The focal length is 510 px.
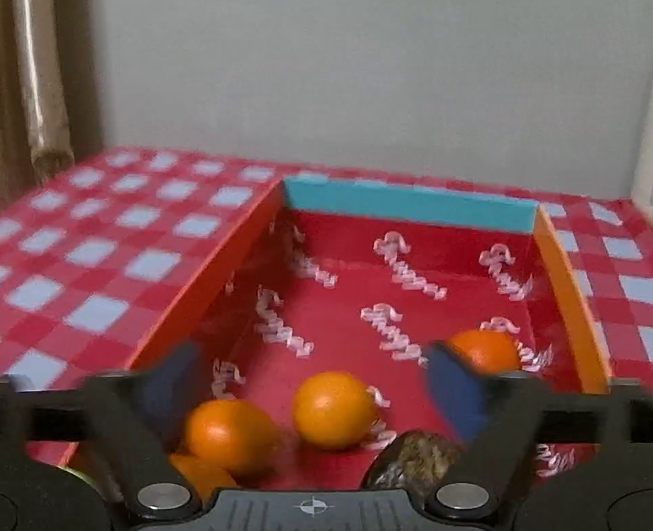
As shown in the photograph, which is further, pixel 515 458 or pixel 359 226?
pixel 359 226

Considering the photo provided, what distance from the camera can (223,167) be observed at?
510 mm

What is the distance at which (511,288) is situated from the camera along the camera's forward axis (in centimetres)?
31.5

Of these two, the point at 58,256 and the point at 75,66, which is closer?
the point at 58,256

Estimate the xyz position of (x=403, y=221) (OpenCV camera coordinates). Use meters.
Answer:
(0.049, -0.027, 0.320)

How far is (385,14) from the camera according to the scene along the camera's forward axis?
18.66 inches

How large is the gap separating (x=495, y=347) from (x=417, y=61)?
369 millimetres

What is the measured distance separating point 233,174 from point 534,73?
32.3cm

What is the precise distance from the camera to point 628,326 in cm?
28.0

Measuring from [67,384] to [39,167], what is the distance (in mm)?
464

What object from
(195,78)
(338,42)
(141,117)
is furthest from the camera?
(141,117)

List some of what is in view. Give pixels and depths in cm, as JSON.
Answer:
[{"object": "red box", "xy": [205, 281], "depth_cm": 22.6}, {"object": "brown kiwi", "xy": [417, 458], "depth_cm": 16.8}]

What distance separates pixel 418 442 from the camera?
0.173 m

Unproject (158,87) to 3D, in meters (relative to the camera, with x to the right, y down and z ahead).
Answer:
(-0.208, -0.218, 0.582)

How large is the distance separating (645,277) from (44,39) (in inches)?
26.75

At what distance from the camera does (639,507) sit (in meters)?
0.055

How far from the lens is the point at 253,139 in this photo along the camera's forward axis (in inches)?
22.86

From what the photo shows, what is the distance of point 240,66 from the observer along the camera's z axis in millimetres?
542
